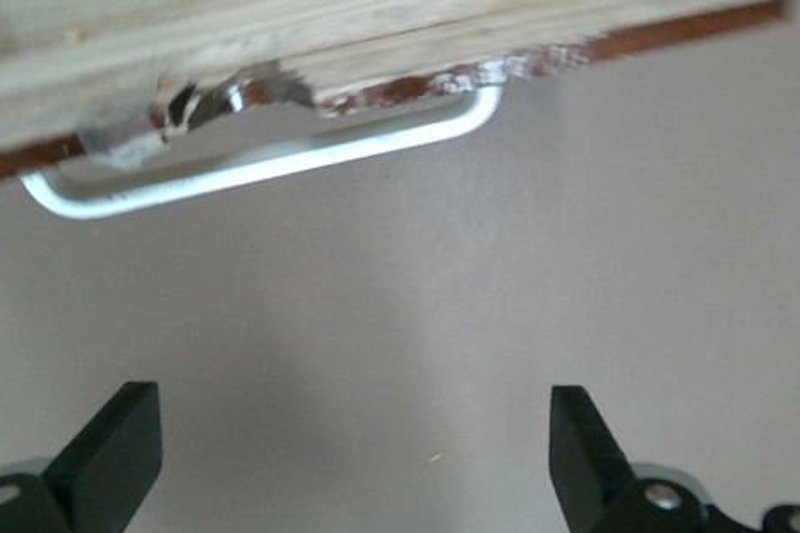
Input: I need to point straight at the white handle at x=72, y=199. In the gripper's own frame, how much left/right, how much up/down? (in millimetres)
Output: The sideways and vertical offset from the gripper's axis to the white handle at x=72, y=199 is 148 millimetres left and 34 millimetres up.
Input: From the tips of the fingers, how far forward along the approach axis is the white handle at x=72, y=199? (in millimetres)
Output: The forward distance from the fingertips along the gripper's axis to the white handle at x=72, y=199 is 163 millimetres.
